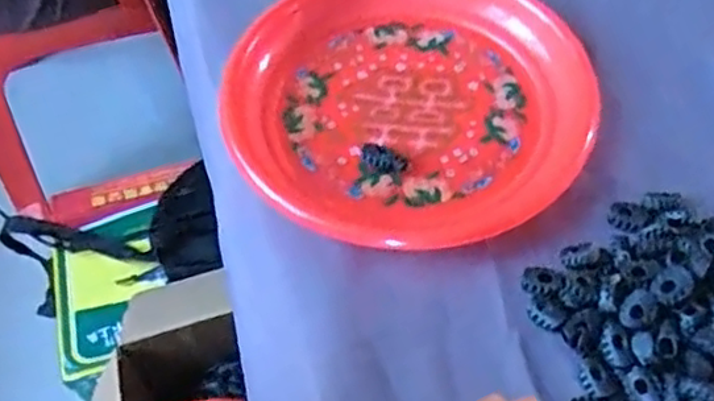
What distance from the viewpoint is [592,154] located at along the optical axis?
0.460 meters

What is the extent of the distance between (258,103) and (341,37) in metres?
0.087

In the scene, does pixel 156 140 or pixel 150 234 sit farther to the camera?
pixel 156 140

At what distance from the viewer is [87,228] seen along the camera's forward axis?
3.446 ft

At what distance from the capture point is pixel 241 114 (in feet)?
1.620

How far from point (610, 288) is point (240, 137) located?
23.8 cm

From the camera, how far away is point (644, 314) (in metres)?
0.388

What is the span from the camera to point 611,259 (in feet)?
1.385

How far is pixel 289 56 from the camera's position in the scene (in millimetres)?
532

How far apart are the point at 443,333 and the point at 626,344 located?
3.80 inches

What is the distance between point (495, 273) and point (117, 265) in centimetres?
69.0

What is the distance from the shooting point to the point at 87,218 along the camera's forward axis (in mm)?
1075

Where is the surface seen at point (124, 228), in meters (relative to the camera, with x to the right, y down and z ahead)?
(-0.306, 0.039, 1.043)

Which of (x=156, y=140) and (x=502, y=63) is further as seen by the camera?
(x=156, y=140)

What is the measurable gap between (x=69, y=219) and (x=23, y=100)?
579 millimetres

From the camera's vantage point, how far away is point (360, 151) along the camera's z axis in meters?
0.490

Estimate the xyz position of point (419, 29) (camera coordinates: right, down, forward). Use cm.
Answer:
(4.4, -11.7, 54.7)

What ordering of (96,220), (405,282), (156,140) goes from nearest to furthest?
(405,282), (96,220), (156,140)

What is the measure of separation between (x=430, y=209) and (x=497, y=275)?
0.059 m

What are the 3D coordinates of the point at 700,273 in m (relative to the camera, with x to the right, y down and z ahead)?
(0.181, 0.038, 0.399)

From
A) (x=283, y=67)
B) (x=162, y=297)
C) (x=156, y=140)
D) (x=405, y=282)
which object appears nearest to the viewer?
(x=405, y=282)

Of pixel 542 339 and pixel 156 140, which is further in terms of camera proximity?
pixel 156 140

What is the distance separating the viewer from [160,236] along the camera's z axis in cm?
102.4
